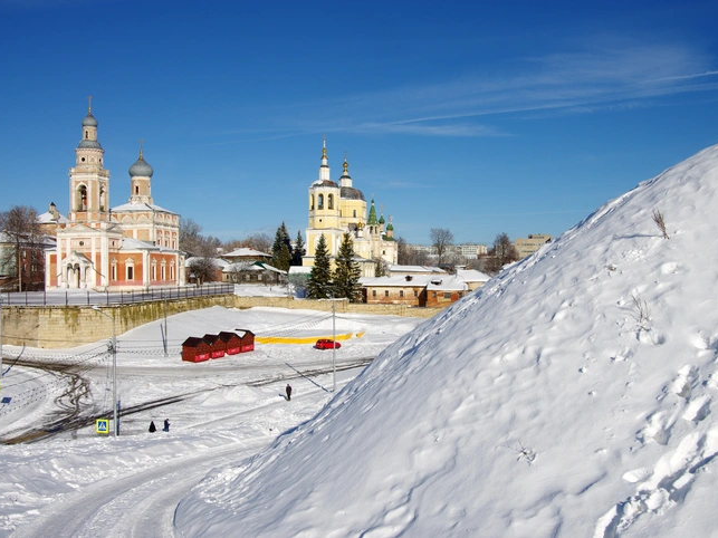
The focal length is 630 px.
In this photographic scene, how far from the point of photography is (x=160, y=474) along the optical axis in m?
18.3

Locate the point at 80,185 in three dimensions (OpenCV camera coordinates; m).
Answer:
(-25.29, -7.56, 57.73)

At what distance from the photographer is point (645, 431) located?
693 centimetres

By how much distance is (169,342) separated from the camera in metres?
42.9

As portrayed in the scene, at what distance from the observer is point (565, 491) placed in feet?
22.3

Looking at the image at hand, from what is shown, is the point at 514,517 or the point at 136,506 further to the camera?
the point at 136,506

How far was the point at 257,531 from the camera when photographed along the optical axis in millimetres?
9449

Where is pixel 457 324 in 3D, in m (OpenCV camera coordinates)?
(1.92, 1.08, 12.39)

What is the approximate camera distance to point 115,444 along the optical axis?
20.9m

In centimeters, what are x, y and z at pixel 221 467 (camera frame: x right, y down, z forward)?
(-363, 524, 1674)

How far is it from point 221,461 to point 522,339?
517 inches

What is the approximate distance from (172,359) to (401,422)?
3196 cm

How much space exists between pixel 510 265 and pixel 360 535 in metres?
9.09

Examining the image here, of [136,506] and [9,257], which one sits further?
[9,257]

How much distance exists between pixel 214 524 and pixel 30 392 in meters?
23.7

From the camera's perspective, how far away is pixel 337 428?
38.9 ft

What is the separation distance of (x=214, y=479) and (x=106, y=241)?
44.3m

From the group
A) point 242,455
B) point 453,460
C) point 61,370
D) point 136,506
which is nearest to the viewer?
point 453,460

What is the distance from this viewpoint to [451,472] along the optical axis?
7958 millimetres

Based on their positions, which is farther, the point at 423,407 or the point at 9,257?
the point at 9,257

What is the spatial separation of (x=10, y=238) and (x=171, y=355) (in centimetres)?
4240

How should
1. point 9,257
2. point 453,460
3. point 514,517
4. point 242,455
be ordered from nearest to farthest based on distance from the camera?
point 514,517, point 453,460, point 242,455, point 9,257

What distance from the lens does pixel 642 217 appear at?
1102 centimetres
